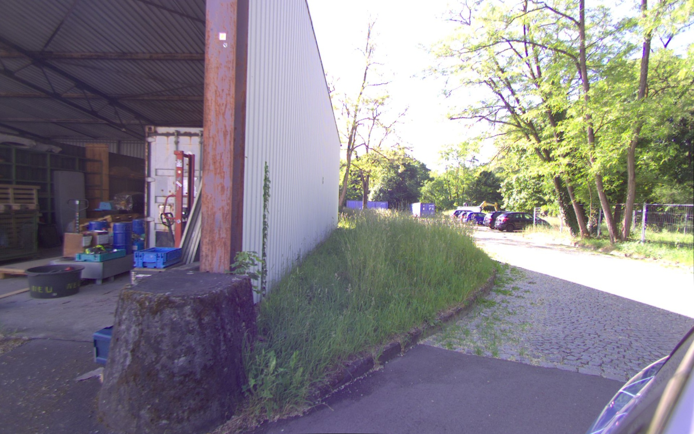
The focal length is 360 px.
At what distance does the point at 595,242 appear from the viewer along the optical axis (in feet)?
56.8

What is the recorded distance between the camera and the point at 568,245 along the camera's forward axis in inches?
689

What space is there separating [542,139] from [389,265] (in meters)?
18.7

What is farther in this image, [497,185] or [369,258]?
[497,185]

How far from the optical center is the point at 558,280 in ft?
26.0

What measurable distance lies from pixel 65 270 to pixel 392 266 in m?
5.11

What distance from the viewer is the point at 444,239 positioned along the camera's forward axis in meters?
8.14

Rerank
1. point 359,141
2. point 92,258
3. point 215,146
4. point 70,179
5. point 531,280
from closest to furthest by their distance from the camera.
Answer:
1. point 215,146
2. point 92,258
3. point 531,280
4. point 70,179
5. point 359,141

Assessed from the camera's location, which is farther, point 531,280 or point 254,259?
point 531,280

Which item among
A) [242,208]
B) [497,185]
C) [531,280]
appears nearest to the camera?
[242,208]

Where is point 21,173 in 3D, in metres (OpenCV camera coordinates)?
(-8.95, -1.06, 10.01)

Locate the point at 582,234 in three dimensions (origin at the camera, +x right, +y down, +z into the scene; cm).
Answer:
(1245, 107, 1860)

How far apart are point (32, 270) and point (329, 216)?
8.99 m

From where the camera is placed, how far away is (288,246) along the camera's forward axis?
6.15 meters

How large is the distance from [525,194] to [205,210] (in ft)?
174

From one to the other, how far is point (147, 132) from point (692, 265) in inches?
613

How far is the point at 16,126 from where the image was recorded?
17038 mm

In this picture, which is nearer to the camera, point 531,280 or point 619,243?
point 531,280

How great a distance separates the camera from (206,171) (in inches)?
135

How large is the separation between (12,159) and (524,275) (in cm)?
1326

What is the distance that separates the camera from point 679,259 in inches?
469

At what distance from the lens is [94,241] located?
235 inches

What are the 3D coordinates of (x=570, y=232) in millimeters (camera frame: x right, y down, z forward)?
(13098, 1092, 20603)
